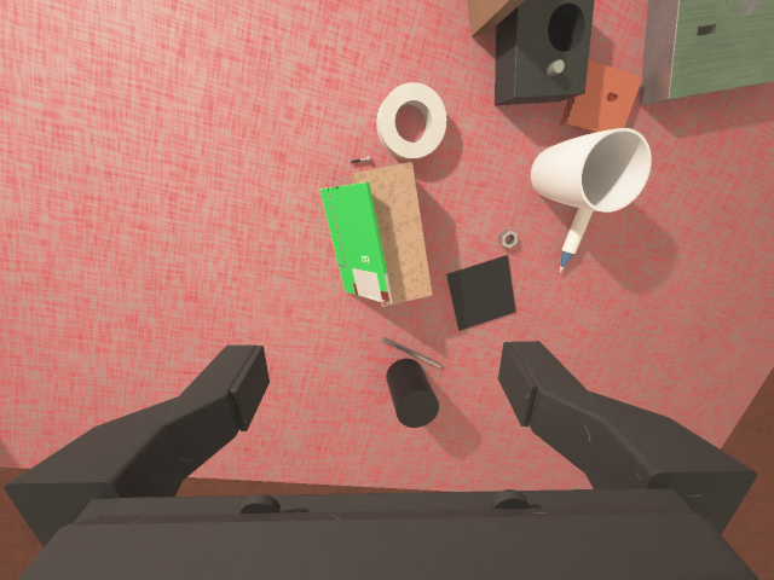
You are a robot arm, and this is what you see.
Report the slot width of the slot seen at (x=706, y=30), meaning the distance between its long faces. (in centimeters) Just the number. 0.7
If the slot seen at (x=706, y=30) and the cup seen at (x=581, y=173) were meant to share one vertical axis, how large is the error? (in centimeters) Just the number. 15.4
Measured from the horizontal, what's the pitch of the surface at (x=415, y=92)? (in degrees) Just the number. 0
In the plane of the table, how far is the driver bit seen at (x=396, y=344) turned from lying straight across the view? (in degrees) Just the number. 31
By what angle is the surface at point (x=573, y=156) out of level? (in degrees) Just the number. 88
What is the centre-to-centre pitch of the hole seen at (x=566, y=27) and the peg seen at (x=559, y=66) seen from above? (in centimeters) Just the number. 3.0
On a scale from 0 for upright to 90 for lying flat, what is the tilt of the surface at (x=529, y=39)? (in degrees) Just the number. 90
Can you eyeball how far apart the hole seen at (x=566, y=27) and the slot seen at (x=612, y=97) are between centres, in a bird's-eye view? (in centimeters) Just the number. 8.4
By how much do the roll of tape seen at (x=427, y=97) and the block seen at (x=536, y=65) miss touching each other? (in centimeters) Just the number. 5.3
